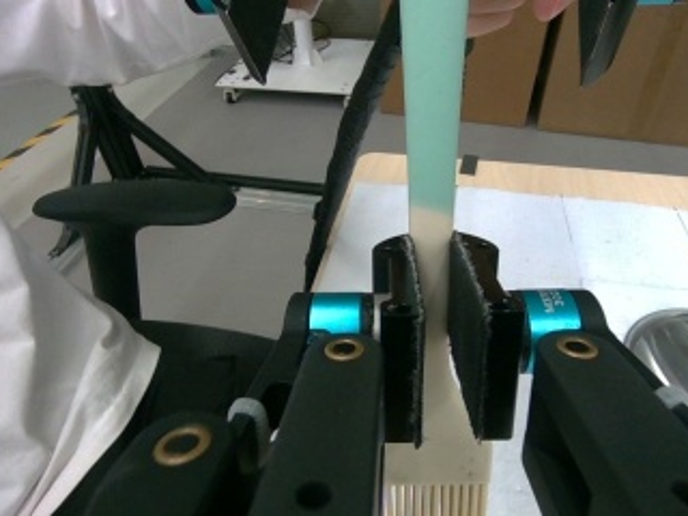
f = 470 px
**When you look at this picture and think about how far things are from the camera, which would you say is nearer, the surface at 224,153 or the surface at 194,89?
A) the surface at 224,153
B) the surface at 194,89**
A

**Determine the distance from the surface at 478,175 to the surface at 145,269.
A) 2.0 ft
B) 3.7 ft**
B

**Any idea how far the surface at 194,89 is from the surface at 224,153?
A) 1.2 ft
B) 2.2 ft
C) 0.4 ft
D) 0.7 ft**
B

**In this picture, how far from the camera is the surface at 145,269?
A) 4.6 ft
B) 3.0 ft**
A

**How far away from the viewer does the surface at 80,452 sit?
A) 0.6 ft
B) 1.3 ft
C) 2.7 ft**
B

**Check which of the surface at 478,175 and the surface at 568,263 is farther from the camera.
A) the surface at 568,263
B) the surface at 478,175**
B

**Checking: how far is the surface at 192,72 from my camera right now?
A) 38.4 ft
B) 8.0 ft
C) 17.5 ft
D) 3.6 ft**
B

